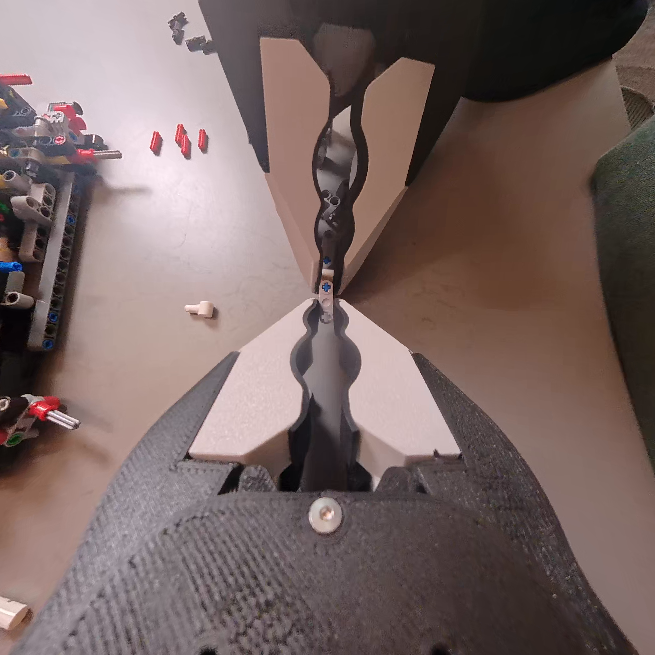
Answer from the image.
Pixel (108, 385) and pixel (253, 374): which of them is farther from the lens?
Pixel (108, 385).
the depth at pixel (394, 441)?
6.7 centimeters.
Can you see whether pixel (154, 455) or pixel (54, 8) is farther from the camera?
Pixel (54, 8).
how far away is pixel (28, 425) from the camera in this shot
13.7 centimeters.
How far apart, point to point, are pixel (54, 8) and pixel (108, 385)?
33.3 centimeters.
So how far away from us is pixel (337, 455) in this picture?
14.6 centimeters.
